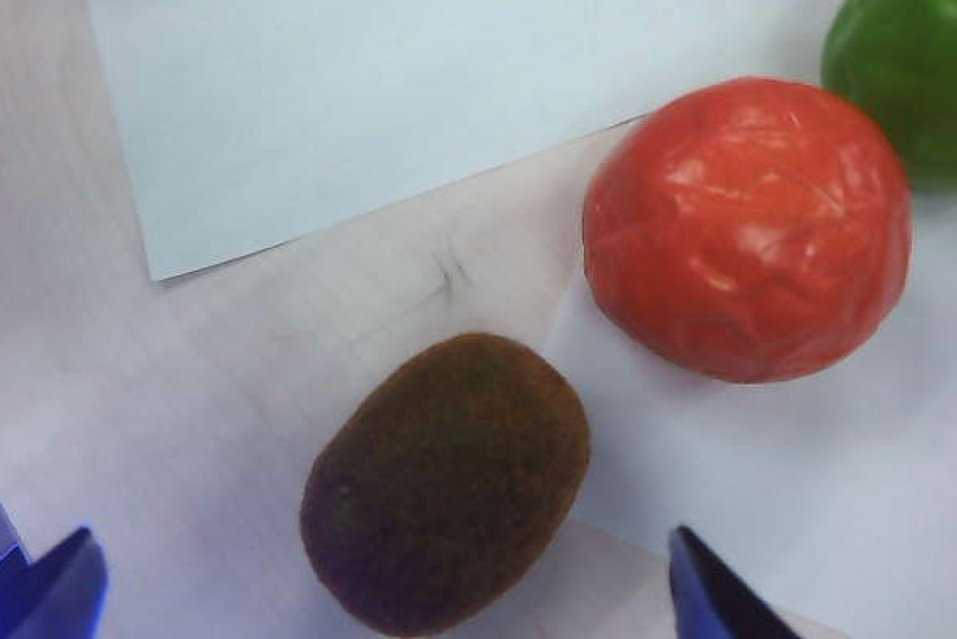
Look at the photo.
(1) Could you estimate how far the kiwi at [444, 486] is from the fingertips of the gripper? (Unit: centimeters) Just the number.
Solution: 5.4
